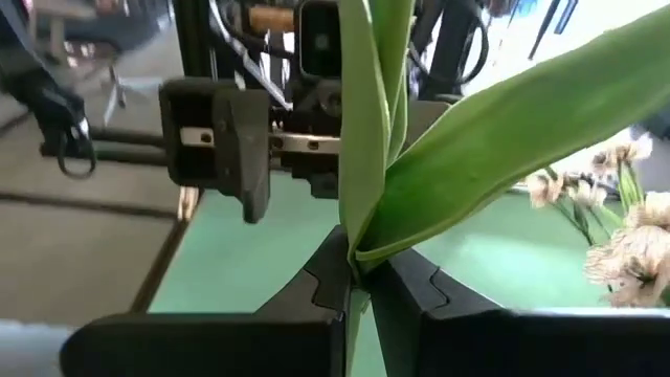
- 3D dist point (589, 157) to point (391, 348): 26.9 centimeters
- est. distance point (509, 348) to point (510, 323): 0.3 centimeters
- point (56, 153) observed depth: 54.7 centimeters
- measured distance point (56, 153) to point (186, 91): 53.8 centimeters
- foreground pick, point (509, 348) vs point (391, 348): point (509, 348)
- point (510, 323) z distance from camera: 3.6 centimeters
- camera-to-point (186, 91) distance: 16.5 centimeters
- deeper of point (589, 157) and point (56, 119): point (56, 119)
